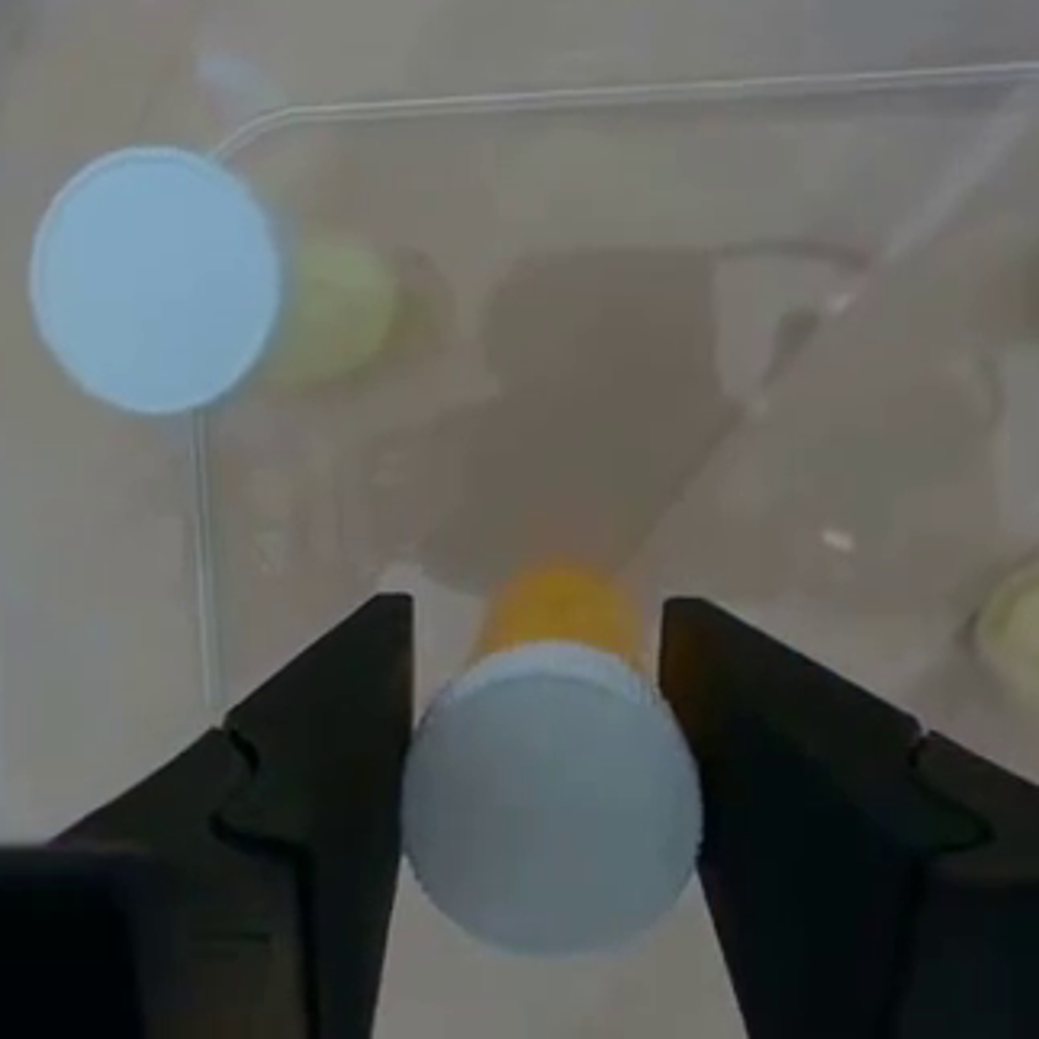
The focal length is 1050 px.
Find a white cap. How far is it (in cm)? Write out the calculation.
Location: (548, 783)
Endpoints: (551, 644), (551, 953)
Span in pixels = 953 - 644 = 309 px
Actual span ≈ 2.8 cm
Depth = focal length × actual span / span in pixels = 1050 × 2.8 / 309 = 9.5 cm
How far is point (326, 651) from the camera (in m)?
0.088
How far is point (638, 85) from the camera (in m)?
0.160
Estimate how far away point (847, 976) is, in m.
0.065
